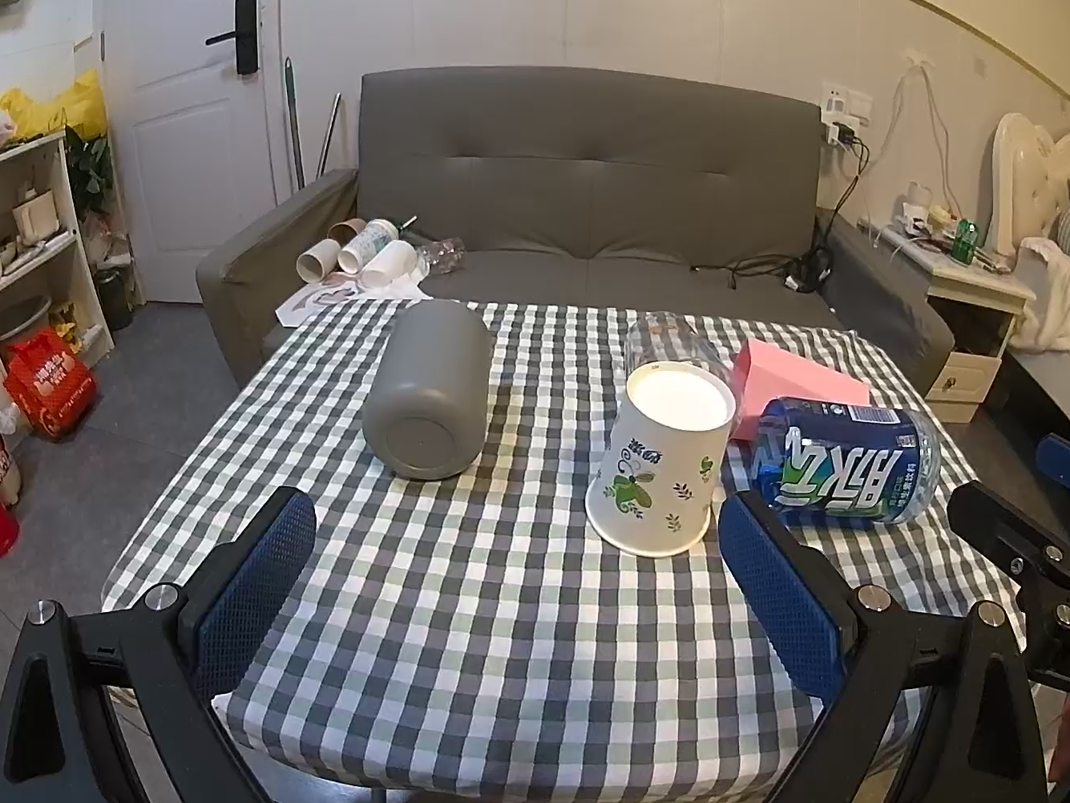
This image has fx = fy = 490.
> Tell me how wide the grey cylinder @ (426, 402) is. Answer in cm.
6.5 cm
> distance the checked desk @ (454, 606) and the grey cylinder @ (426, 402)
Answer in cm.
10.3 cm
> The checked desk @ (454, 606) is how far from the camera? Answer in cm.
20.8 cm
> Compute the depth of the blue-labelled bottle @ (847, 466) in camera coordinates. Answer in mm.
210 mm
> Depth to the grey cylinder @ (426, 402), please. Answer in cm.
24.9 cm
